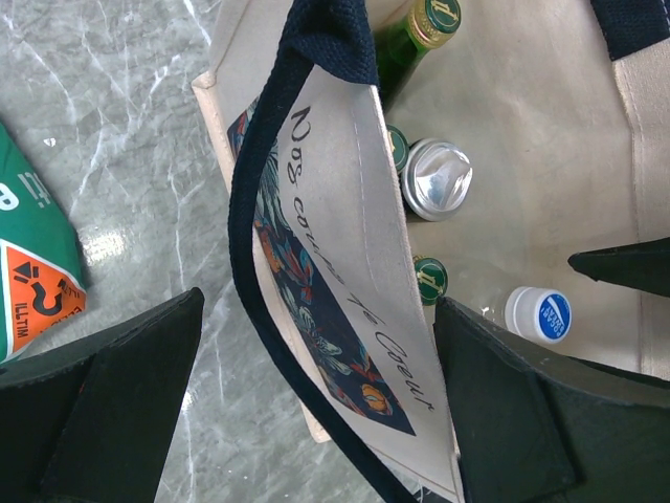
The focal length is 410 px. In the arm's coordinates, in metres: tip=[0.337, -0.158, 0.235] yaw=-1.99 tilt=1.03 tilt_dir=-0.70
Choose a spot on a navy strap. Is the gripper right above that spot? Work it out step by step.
Navy strap: at (327, 31)
Spot straight below the gripper: (219, 294)
Gap right in the picture ≈ -0.013 m, ignoring height (the point only appears right of the landing spot because of the viewpoint)
Gap up in the picture ≈ 0.078 m
Picture right, in the arm's axes = (cos(yaw), sin(yaw)) = (cos(-1.99), sin(-1.99)) = (-0.407, -0.913)
Picture up, in the arm's axes = (-sin(yaw), cos(yaw)) = (0.913, -0.407)
Move = gap right × picture right + gap up × picture up = -0.013 × (-0.407, -0.913) + 0.078 × (0.913, -0.407) = (0.077, -0.020) m
Target = tip + move = (0.337, -0.158) + (0.077, -0.020) = (0.414, -0.178) m
Distance to move = √(0.077² + (-0.020)²) = 0.080 m
Lined up (within 0.02 m)? 0.080 ≥ 0.02, so no
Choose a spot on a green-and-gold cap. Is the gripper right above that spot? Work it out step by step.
Green-and-gold cap: at (433, 20)
Spot straight below the gripper: (219, 294)
Gap right in the picture ≈ 0.077 m
Gap up in the picture ≈ 0.149 m
Picture right, in the arm's axes = (cos(yaw), sin(yaw)) = (cos(-1.99), sin(-1.99)) = (-0.407, -0.913)
Picture up, in the arm's axes = (-sin(yaw), cos(yaw)) = (0.913, -0.407)
Move = gap right × picture right + gap up × picture up = 0.077 × (-0.407, -0.913) + 0.149 × (0.913, -0.407) = (0.105, -0.131) m
Target = tip + move = (0.337, -0.158) + (0.105, -0.131) = (0.442, -0.289) m
Distance to move = √(0.105² + (-0.131)²) = 0.168 m
Lined up (within 0.02 m)? 0.168 ≥ 0.02, so no
